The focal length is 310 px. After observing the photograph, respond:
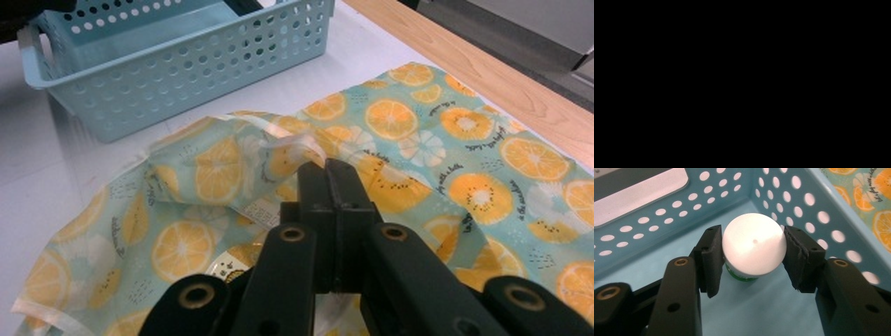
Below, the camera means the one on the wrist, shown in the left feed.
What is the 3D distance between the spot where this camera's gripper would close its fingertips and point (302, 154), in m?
0.060

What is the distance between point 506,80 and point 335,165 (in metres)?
0.349

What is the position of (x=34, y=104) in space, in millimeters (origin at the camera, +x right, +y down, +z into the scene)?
(-292, -71, 337)

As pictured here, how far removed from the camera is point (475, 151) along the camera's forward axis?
10.72 inches

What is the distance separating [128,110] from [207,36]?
10.1cm

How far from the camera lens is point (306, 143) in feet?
0.579

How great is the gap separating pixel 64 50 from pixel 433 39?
18.41 inches

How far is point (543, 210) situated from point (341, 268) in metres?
0.240

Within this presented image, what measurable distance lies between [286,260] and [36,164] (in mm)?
334

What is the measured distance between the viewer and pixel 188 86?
300 mm

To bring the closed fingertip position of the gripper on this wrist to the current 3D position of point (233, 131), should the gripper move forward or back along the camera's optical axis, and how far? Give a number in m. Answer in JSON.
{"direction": "forward", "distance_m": 0.097}

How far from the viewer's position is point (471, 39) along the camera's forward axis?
1.450 metres

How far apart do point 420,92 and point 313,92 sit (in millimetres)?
114

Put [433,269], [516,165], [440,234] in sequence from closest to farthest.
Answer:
[433,269], [440,234], [516,165]

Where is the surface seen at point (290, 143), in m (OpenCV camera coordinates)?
(-0.003, -0.014, 0.180)

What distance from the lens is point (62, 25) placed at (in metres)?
0.373

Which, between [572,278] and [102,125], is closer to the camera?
[572,278]

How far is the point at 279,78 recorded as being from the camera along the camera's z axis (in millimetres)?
349

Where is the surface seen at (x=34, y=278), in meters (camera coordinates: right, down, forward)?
(-0.157, 0.066, 0.181)

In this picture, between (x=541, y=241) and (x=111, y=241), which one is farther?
(x=541, y=241)

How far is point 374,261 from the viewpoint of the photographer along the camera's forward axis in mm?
70

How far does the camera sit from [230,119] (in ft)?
0.691

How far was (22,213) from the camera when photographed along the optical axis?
10.23 inches

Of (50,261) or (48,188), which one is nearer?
(50,261)

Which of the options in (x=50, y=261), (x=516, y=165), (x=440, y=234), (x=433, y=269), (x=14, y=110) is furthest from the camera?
(x=14, y=110)

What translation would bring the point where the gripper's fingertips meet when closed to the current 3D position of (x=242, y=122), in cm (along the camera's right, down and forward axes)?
(-4.5, -3.7, 9.6)

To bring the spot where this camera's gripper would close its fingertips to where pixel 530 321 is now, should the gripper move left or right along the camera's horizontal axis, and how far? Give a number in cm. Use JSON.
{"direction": "right", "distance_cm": 3.1}
